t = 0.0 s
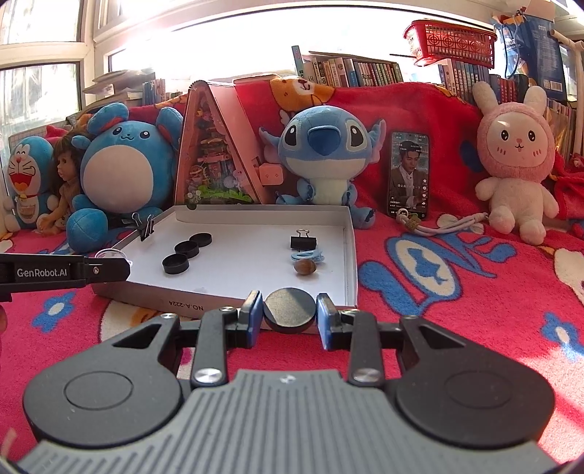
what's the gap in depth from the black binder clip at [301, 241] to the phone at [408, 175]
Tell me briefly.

By about 9.9cm.

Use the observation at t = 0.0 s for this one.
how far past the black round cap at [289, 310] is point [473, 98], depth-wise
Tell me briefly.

About 29.3cm.

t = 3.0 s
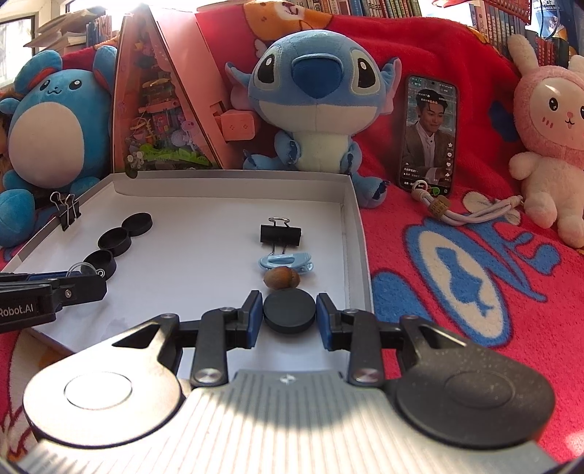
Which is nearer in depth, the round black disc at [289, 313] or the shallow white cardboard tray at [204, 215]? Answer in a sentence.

The round black disc is in front.

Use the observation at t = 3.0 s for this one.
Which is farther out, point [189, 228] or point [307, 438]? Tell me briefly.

Point [189, 228], I'd say.

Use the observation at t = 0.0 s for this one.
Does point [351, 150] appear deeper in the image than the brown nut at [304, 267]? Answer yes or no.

Yes.

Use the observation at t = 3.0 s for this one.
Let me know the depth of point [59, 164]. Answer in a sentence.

It's about 25.9cm away.

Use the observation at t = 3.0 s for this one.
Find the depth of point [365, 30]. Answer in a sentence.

The depth is 29.5cm.

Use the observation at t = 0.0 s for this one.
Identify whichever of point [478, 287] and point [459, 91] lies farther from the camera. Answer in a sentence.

Point [459, 91] is farther.

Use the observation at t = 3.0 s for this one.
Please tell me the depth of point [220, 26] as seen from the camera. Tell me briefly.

Depth: 29.7cm.

